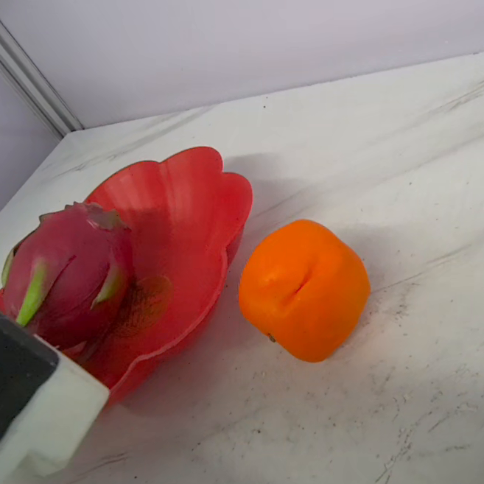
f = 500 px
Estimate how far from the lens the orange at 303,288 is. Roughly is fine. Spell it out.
Twenty-seven centimetres.
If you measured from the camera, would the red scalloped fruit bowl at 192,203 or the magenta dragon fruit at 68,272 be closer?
The magenta dragon fruit.
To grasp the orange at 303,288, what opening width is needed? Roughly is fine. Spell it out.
Seven centimetres.
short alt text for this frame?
Dragon fruit in a bowl, orange item beside it
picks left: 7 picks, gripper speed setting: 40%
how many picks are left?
7 picks
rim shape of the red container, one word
Scalloped
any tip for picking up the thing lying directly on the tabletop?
Grip it lightly around its sides so the skin doesn't get bruised.
